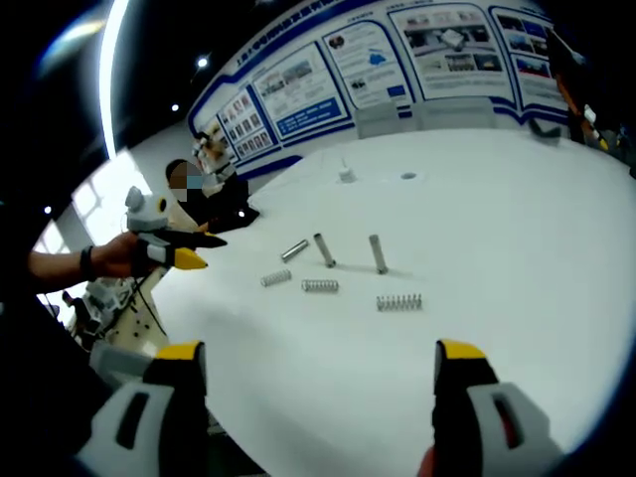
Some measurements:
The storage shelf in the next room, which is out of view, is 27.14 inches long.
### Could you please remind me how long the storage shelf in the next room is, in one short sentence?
The storage shelf is 27.14 inches long.

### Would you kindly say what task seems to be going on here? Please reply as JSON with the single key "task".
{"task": "handling small metal parts on a white table with a gripper"}

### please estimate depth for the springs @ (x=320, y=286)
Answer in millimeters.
283

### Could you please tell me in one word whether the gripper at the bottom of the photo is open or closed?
Open

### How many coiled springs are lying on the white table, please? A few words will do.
Three springs

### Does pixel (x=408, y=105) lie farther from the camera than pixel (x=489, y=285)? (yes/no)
Yes.

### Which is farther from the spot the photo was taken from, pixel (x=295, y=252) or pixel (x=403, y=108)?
pixel (x=403, y=108)

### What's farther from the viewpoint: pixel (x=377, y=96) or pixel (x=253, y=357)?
pixel (x=377, y=96)

